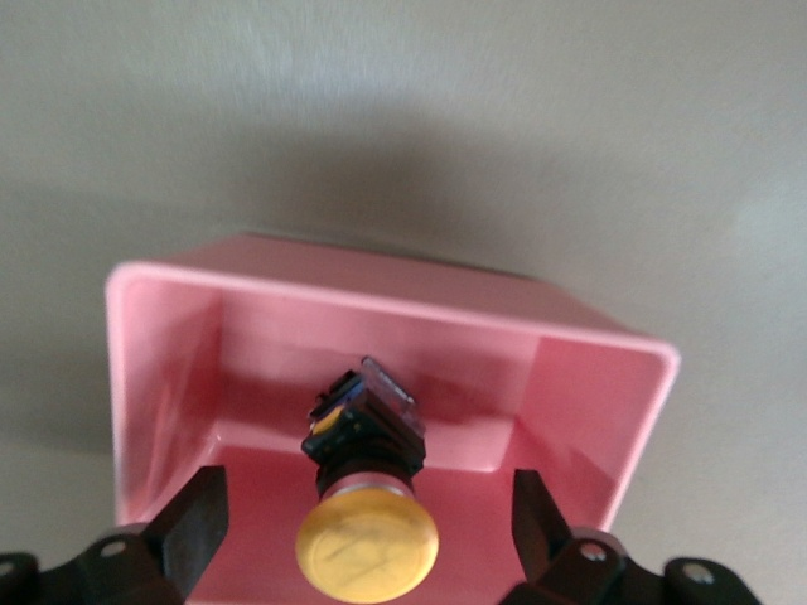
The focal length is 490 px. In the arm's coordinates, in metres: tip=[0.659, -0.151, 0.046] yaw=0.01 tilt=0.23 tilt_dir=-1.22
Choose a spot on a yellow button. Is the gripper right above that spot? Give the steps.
Yellow button: at (366, 545)
Spot straight below the gripper: (374, 482)
Error right in the picture ≈ -0.003 m
Error up in the picture ≈ 0.008 m (measured parallel to the ground, though from here the point appears below the landing spot)
Picture right, in the arm's axes = (cos(yaw), sin(yaw)) = (cos(0.01), sin(0.01)) = (1.000, 0.010)
Picture up, in the arm's axes = (-sin(yaw), cos(yaw)) = (-0.010, 1.000)
Move = error right × picture right + error up × picture up = -0.003 × (1.000, 0.010) + 0.008 × (-0.010, 1.000) = (-0.003, 0.008) m
New position = tip + move = (0.659, -0.151) + (-0.003, 0.008) = (0.656, -0.143) m
Length of the move = √((-0.003)² + 0.008²) = 0.009 m
Lined up (within 0.02 m)? 0.009 < 0.02, so yes
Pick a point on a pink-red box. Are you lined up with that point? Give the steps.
Pink-red box: at (164, 378)
Spot straight below the gripper: (374, 482)
Error right in the picture ≈ -0.060 m
Error up in the picture ≈ 0.045 m
Picture right, in the arm's axes = (cos(yaw), sin(yaw)) = (cos(0.01), sin(0.01)) = (1.000, 0.010)
Picture up, in the arm's axes = (-sin(yaw), cos(yaw)) = (-0.010, 1.000)
Move = error right × picture right + error up × picture up = -0.060 × (1.000, 0.010) + 0.045 × (-0.010, 1.000) = (-0.060, 0.044) m
New position = tip + move = (0.659, -0.151) + (-0.060, 0.044) = (0.599, -0.107) m
Length of the move = √((-0.060)² + 0.044²) = 0.074 m
Lined up (within 0.02 m)? 0.074 ≥ 0.02, so no
